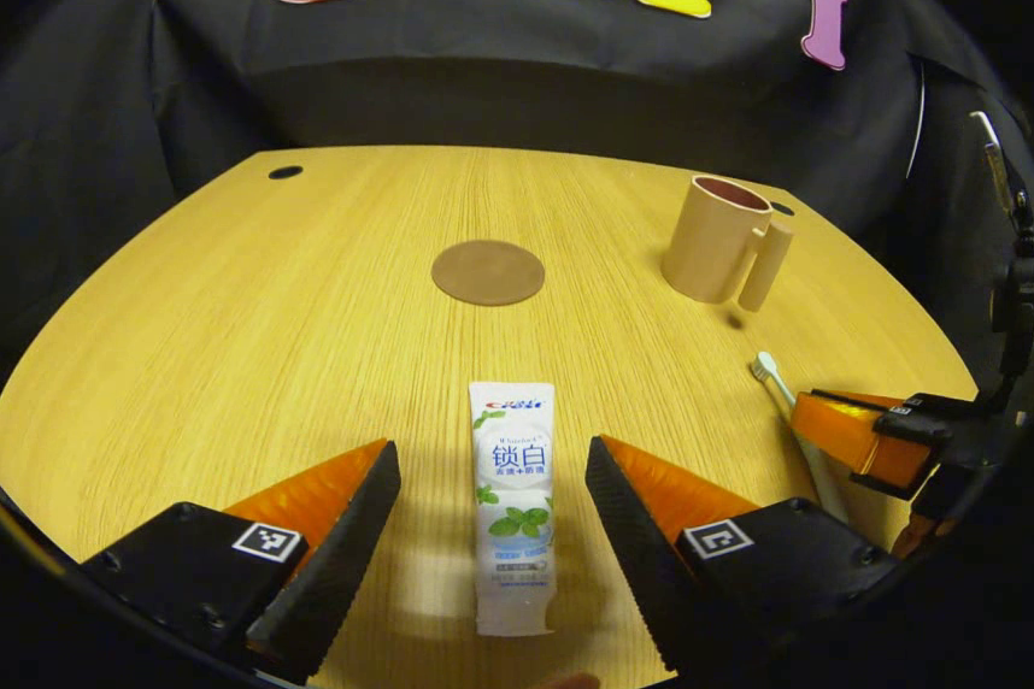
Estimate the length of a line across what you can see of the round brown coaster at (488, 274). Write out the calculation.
Actual size ≈ 9.2 cm
Edge pixels: (430, 272), (545, 272)
Size in pixels = 545 − 430 = 115 px
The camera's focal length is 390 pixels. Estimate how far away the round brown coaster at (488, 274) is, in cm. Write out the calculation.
Depth = focal length × actual size ÷ size in pixels = 390 × 9.2 ÷ 115 = 31.2 cm
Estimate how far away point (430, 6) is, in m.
0.424
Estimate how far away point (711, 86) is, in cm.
49.9
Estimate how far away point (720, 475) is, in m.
0.164
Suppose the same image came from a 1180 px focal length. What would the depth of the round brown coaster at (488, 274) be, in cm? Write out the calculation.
Depth = focal length × actual size ÷ size in pixels = 1180 × 9.2 ÷ 115 = 94.4 cm
